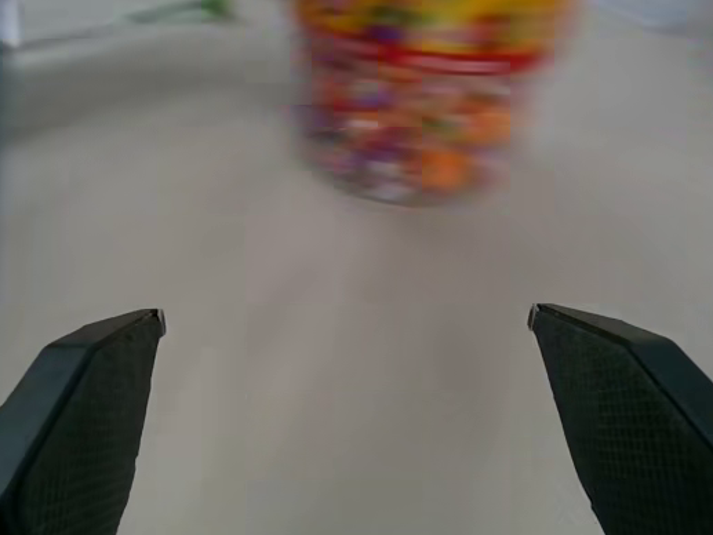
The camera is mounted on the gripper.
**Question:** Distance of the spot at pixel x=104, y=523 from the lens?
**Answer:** I'd say 7.1 centimeters.

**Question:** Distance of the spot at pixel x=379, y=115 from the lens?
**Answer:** I'd say 26.4 centimeters.

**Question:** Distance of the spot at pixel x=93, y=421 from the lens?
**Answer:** I'd say 6.8 centimeters.

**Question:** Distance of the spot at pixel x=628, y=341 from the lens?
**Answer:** I'd say 7.7 centimeters.

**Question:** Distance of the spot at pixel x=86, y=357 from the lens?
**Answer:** I'd say 6.9 centimeters.

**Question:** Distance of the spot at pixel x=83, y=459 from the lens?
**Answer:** I'd say 6.5 centimeters.

